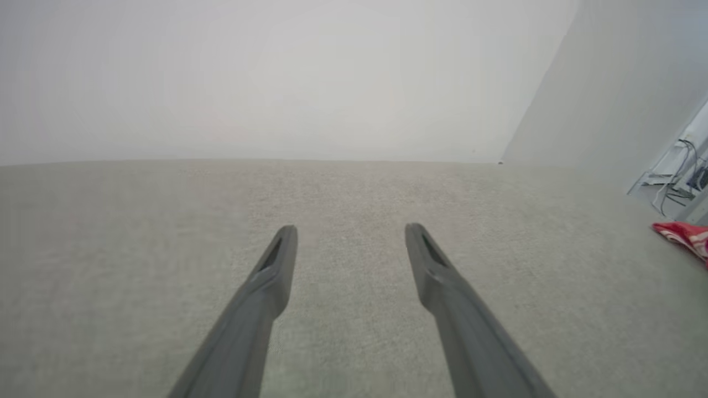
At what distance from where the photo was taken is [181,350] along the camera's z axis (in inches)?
5.94

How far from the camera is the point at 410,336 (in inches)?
7.04

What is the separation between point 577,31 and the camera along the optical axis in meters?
0.589

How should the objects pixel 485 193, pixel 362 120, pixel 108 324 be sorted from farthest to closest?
pixel 362 120 > pixel 485 193 > pixel 108 324

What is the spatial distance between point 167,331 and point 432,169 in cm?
35.5

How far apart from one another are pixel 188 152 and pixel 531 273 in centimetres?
51.8

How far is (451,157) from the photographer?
0.694 m

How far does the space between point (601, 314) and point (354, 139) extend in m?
0.454

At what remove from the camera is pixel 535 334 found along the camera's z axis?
0.641ft

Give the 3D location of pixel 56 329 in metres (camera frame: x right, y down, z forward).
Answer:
(-0.175, 0.083, 0.147)

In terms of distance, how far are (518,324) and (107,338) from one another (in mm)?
270

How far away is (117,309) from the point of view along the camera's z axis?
16.4 centimetres

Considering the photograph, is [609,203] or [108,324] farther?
[609,203]

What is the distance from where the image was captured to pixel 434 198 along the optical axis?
1.074 feet

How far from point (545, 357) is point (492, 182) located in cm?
26.1

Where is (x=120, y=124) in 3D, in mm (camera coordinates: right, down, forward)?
(-361, -99, 409)

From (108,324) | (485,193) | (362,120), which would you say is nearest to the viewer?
(108,324)

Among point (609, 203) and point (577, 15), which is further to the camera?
point (577, 15)

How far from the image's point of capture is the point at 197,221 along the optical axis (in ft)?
0.779

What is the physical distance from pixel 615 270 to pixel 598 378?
150 millimetres

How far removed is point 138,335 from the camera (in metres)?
0.153

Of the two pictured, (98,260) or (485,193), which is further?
(485,193)

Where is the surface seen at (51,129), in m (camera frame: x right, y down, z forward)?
(-0.448, -0.087, 0.379)
